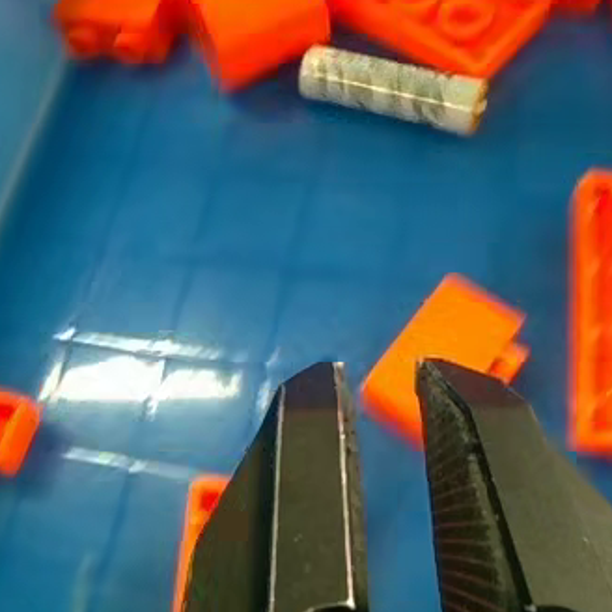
1. How much is the width of the batteries? Use cm.
about 1.4 cm
2. What would a ruler say the batteries is, lengthwise? Use cm.
about 5.2 cm
